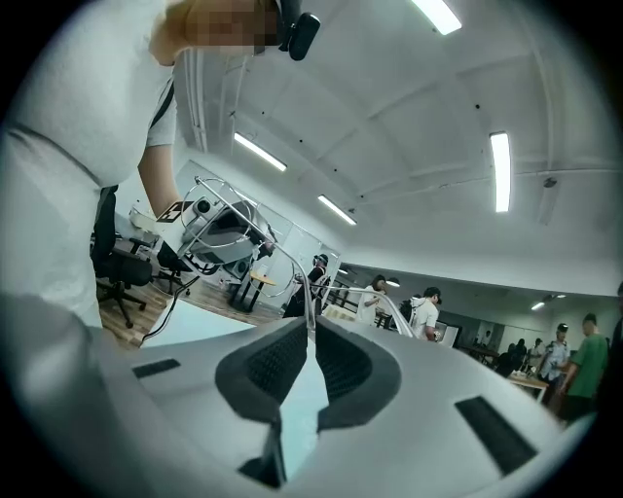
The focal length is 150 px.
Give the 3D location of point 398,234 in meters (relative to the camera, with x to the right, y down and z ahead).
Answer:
(2.475, -0.317, 3.790)

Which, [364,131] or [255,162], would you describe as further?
[255,162]

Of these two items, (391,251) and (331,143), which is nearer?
(331,143)

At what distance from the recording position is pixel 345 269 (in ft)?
17.73

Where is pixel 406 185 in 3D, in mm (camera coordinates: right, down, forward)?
(2109, -1347, 2783)

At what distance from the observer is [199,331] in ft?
1.52

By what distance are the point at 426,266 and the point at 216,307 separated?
4.44 meters

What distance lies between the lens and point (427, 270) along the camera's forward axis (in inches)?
109.69

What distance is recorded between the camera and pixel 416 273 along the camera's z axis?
299.3 centimetres

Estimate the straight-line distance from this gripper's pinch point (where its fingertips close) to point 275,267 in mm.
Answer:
4269

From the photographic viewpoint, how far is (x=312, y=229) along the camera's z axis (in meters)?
4.80

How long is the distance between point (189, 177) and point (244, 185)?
5.491 feet

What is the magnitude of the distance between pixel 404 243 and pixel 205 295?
4823 mm

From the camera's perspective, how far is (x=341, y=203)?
4.55 m

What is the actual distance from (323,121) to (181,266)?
11.691ft

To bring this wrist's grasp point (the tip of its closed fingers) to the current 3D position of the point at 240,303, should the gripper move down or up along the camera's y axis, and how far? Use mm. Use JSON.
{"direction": "down", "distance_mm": 1242}

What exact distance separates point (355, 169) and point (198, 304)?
4.19 meters

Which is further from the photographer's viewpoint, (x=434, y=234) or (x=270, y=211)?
(x=270, y=211)

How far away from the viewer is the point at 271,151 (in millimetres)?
3563

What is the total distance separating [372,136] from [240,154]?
11.932 feet

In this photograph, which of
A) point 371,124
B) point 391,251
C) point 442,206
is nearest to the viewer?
point 371,124

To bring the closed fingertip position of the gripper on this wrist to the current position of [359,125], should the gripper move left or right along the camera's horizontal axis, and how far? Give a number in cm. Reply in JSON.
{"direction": "right", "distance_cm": 86.8}

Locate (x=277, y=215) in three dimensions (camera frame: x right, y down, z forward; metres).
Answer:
(-1.002, -0.930, 4.336)

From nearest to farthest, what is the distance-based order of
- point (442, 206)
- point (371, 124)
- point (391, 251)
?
point (371, 124) → point (442, 206) → point (391, 251)

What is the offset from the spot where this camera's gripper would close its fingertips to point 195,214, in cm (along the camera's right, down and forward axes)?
(-16.4, -10.0, 7.6)

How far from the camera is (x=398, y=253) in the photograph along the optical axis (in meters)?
3.59

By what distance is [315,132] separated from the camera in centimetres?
260.8
